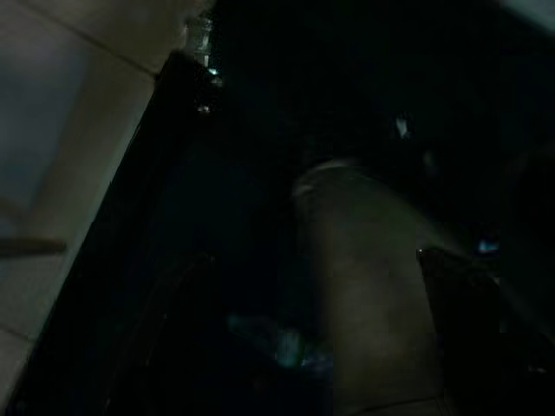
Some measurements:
In the depth comparison of the surface at [429, 287] and the surface at [123, 68], the closer one is the surface at [429, 287].
Measured from the camera, the surface at [64, 191] is 807 millimeters away.
From the viewpoint of this photo, the surface at [467, 270] is 86 millimeters away.
The 3D distance between the surface at [180, 282] and the surface at [467, 270] comes to 70 millimeters.
Between the surface at [159, 320] and the surface at [123, 68], the distance is 830 millimeters.
